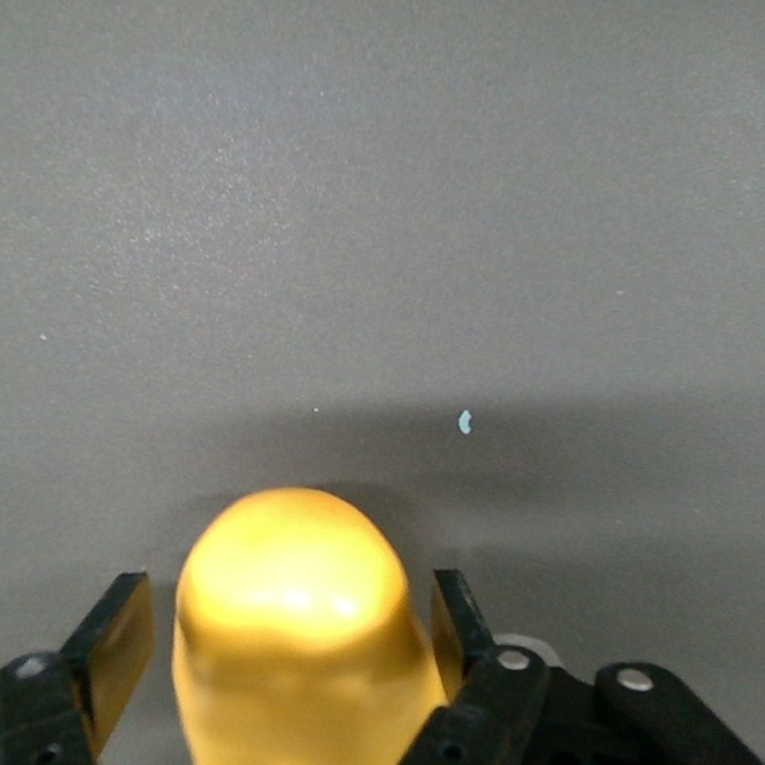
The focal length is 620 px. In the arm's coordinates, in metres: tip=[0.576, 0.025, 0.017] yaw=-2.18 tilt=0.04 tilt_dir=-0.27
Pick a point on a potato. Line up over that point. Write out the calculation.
Potato: pixel (297, 606)
Spot straight below the gripper: (292, 622)
Offset right in the picture ≈ 0.004 m
Offset up in the picture ≈ 0.020 m
Picture right, in the arm's axes = (cos(yaw), sin(yaw)) = (cos(-2.18), sin(-2.18)) = (-0.572, -0.820)
Picture up, in the arm's axes = (-sin(yaw), cos(yaw)) = (0.820, -0.572)
Move = offset right · picture right + offset up · picture up = 0.004 · (-0.572, -0.820) + 0.020 · (0.820, -0.572) = (0.014, -0.015) m
New position = tip + move = (0.576, 0.025) + (0.014, -0.015) = (0.590, 0.010) m
Distance to move = √(0.014² + (-0.015)²) = 0.021 m
Already lined up (within 0.02 m)? 0.021 ≥ 0.02, so no
